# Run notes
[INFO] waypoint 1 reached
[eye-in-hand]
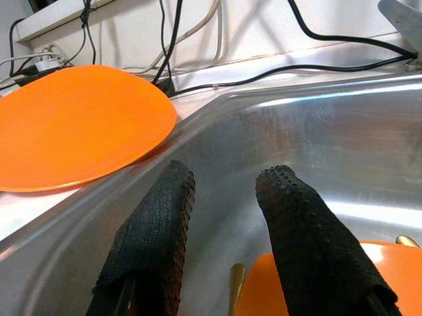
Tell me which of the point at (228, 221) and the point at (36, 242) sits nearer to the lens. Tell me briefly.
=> The point at (36, 242) is nearer.
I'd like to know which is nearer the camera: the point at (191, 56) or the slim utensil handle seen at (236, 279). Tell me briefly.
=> The slim utensil handle seen at (236, 279), by the look of it.
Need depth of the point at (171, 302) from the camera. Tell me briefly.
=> Roughly 6.4 cm.
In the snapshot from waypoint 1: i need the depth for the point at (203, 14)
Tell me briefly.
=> 45.6 cm from the camera.
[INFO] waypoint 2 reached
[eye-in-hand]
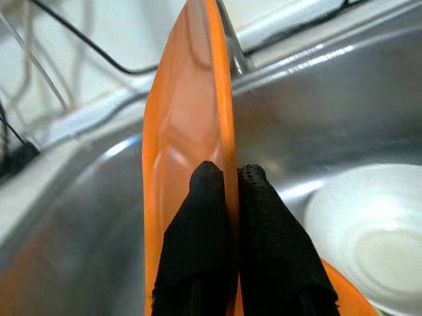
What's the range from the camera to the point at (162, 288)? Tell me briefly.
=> Around 5.6 cm.
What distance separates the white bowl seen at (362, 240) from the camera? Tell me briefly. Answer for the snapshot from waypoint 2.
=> It's about 27.4 cm away.
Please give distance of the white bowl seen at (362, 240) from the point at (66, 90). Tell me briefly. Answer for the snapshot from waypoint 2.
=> 48.3 cm or so.
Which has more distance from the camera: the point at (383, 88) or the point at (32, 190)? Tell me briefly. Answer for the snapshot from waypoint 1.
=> The point at (383, 88) is further away.
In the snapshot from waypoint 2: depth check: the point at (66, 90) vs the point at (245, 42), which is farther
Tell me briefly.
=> The more distant is the point at (66, 90).
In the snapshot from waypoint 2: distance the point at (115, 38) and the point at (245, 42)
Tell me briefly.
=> Just about 19.3 cm.
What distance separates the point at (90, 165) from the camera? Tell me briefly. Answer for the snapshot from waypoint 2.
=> 34.3 cm.
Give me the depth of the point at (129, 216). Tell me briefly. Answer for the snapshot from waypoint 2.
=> 36.1 cm from the camera.
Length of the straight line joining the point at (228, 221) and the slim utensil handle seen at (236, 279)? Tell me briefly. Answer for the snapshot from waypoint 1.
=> Best guess: 7.1 cm.
